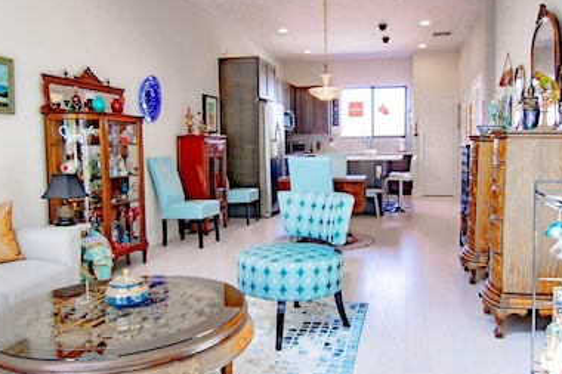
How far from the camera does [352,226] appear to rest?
22.7ft

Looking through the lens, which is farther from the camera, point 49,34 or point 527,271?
point 49,34

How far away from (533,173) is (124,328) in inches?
93.3

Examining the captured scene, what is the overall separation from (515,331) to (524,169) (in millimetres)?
1009

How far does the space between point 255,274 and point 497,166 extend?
1.67 metres

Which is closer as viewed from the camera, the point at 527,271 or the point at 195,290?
the point at 195,290

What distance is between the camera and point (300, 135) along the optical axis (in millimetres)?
11257

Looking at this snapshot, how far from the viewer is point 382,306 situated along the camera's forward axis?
11.9ft

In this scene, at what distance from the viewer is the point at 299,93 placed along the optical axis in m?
11.2

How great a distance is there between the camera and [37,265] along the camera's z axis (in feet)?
10.4

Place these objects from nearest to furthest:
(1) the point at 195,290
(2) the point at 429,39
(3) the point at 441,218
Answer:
(1) the point at 195,290 → (3) the point at 441,218 → (2) the point at 429,39

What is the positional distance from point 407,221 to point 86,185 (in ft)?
15.1

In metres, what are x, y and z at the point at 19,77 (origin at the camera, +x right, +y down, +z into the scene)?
(-1.98, -0.84, 4.00)

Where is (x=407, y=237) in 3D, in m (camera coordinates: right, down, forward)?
(1.55, 0.61, 6.17)

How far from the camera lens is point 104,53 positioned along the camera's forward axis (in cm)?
501

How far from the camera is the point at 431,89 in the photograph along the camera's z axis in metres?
10.5

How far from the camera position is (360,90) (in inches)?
440

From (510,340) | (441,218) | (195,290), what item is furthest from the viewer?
(441,218)

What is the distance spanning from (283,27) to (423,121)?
13.1ft

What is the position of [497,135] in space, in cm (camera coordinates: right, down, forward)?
(135, -32, 309)

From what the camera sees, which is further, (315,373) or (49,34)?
(49,34)

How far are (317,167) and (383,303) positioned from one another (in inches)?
118

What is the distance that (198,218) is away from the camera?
5710 millimetres
